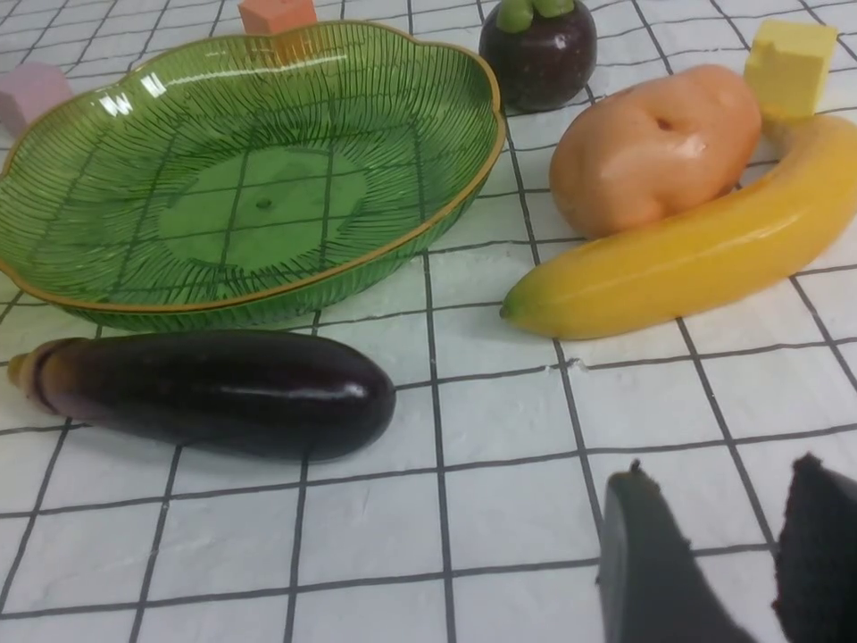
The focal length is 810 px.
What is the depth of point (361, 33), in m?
0.46
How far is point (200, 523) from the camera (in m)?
0.28
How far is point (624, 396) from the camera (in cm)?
29.1
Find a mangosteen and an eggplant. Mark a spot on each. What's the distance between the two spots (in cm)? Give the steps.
Mangosteen: pixel (540, 32), depth ≈ 40.9 cm
Eggplant: pixel (266, 394), depth ≈ 26.6 cm
Offset across the image ≈ 20.6 cm
Depth offset = 40.9 - 26.6 = 14.3 cm
Total distance = √(offset across the image² + depth offset²) = √(20.6² + 14.3²) = 25.1 cm
